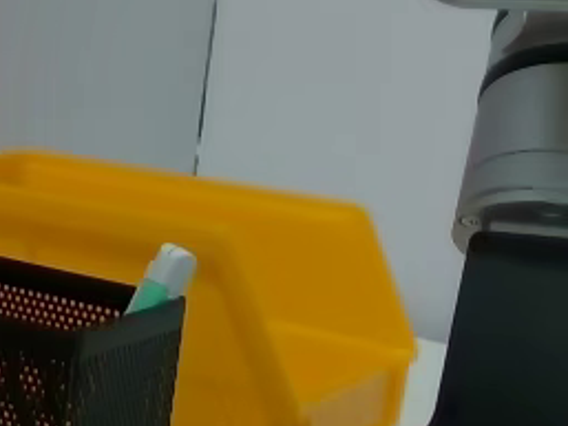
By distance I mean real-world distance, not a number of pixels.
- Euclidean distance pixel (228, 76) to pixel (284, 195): 39.6cm
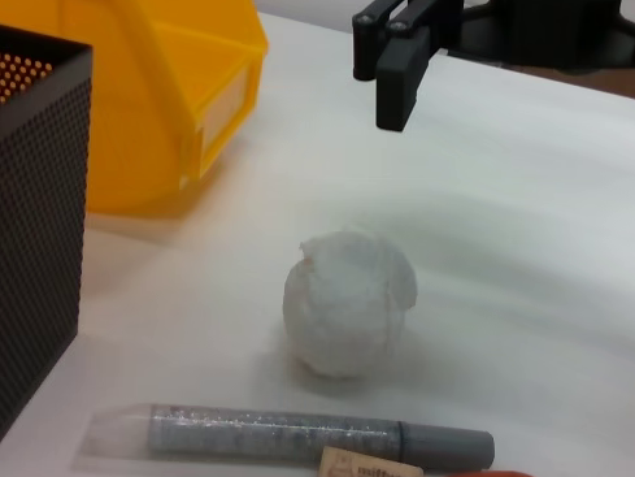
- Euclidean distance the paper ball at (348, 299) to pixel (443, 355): 7.1cm
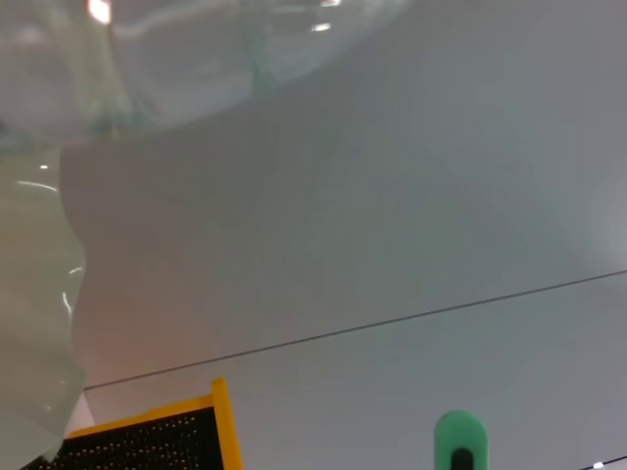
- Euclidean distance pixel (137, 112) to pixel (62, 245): 14.7cm
